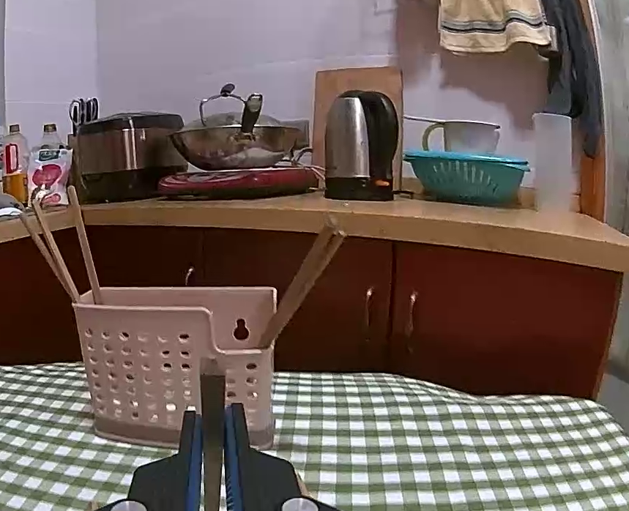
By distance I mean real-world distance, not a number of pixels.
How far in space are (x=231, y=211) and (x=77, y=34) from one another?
133.3cm

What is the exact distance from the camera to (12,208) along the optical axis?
37.00 inches

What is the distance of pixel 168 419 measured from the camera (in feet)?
1.261

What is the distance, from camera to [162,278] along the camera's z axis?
897 millimetres

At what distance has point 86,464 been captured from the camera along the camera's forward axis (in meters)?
0.346

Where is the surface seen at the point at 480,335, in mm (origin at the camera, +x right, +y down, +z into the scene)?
(266, 116, 667)

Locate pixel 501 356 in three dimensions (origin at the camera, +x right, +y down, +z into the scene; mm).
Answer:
(303, 146, 657)

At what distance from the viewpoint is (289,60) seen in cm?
129.6

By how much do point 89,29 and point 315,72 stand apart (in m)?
1.027

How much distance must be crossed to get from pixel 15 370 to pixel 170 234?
1.391 ft

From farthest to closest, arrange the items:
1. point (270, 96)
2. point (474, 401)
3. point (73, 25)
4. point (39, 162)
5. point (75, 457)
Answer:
1. point (73, 25)
2. point (270, 96)
3. point (39, 162)
4. point (474, 401)
5. point (75, 457)

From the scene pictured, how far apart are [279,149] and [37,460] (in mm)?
875

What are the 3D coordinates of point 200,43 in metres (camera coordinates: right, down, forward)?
(-0.353, -0.744, 1.401)

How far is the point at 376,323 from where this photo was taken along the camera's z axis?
2.399ft

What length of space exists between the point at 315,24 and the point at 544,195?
0.812 m

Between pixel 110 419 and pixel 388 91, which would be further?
pixel 388 91

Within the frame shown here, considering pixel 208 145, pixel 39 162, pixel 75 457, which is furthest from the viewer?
pixel 39 162

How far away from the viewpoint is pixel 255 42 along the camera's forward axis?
132.6 centimetres

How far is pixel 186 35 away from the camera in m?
1.416

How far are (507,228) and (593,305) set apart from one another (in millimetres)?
182

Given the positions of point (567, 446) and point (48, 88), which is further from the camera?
point (48, 88)

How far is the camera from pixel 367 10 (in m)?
1.172

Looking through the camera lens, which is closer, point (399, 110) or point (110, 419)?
point (110, 419)
